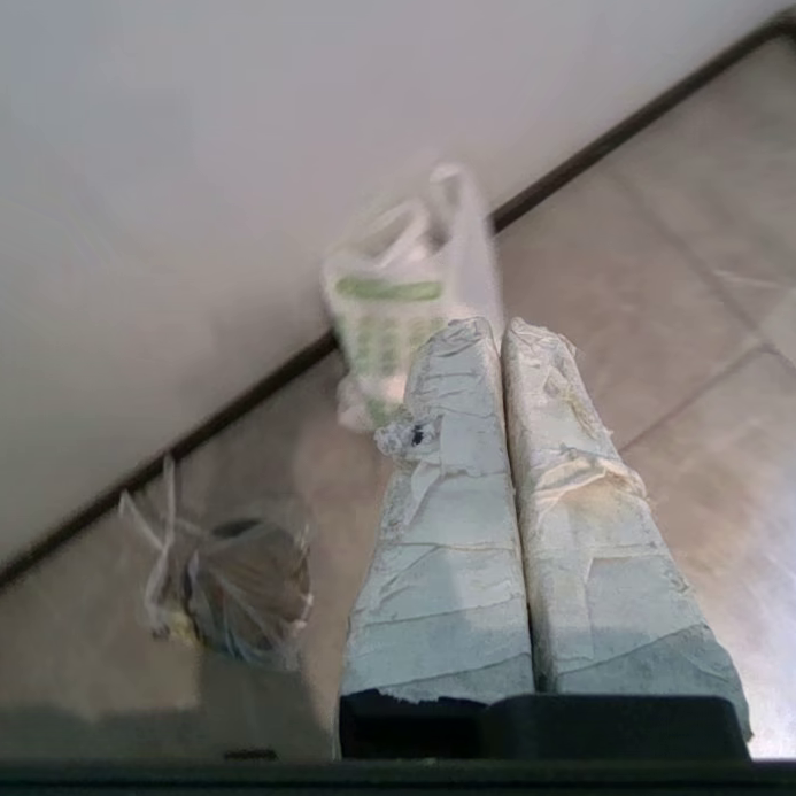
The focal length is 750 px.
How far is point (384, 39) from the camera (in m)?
0.645
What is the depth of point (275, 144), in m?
0.668
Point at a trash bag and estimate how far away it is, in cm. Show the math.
Location: (394, 304)
Edges: (326, 309), (501, 283)
Apparent span = √((501 − 326)² + (309 − 283)²) = 177 px
Real span ≈ 21.5 cm
Depth = focal length × real span ÷ apparent span = 750 × 21.5 ÷ 177 = 91.1 cm
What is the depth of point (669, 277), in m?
1.071
